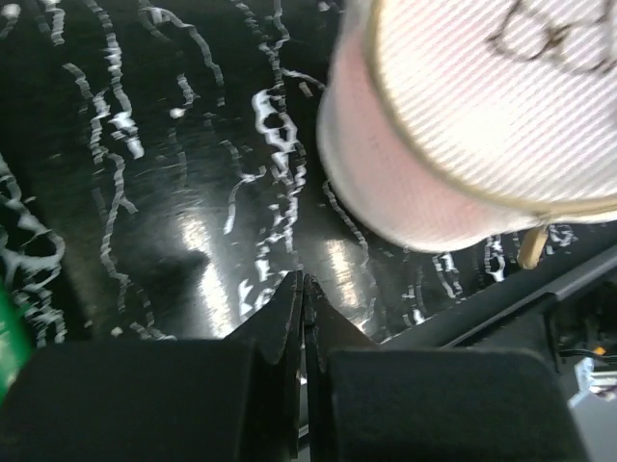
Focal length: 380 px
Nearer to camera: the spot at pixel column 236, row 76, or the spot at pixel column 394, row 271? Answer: the spot at pixel column 236, row 76
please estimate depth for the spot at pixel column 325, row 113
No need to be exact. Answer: 0.24 meters
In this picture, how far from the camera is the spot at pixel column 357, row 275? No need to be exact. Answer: 0.28 meters
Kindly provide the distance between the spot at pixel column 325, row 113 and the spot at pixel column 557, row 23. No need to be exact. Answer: 0.13 meters
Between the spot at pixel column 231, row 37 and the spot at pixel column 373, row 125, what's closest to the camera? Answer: the spot at pixel column 373, row 125
